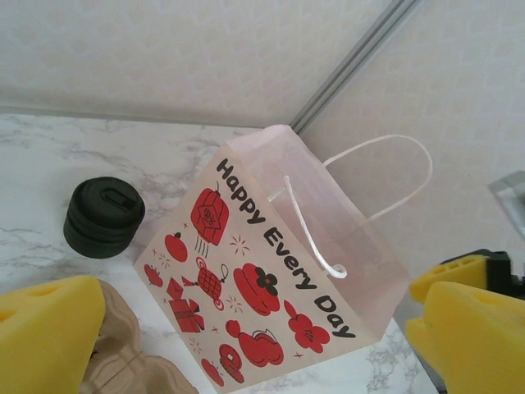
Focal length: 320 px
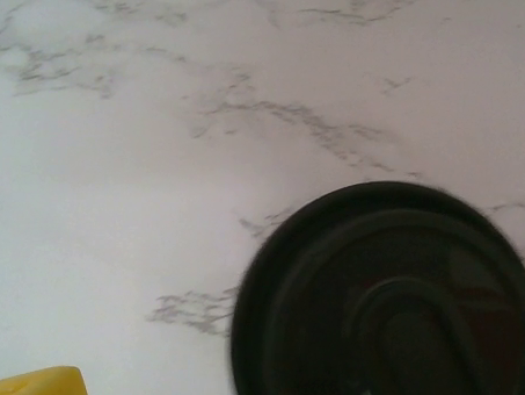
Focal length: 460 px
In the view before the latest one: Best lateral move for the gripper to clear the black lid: right.
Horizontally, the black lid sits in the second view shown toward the right.
